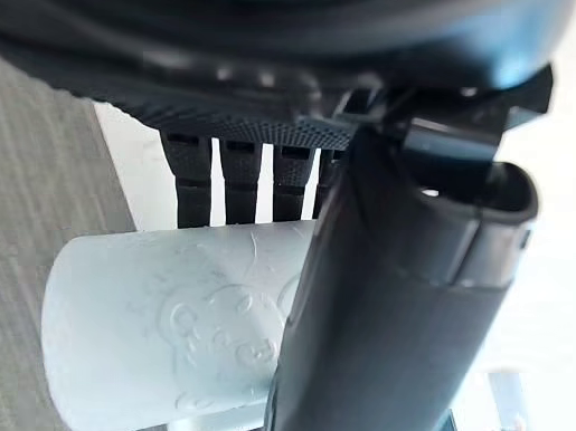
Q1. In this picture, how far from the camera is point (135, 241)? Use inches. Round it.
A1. Roughly 5 inches from the viewpoint.

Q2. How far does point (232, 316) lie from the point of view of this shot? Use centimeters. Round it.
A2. Close to 10 centimeters.

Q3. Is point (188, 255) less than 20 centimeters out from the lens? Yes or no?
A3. yes

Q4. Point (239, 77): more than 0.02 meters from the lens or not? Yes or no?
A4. yes

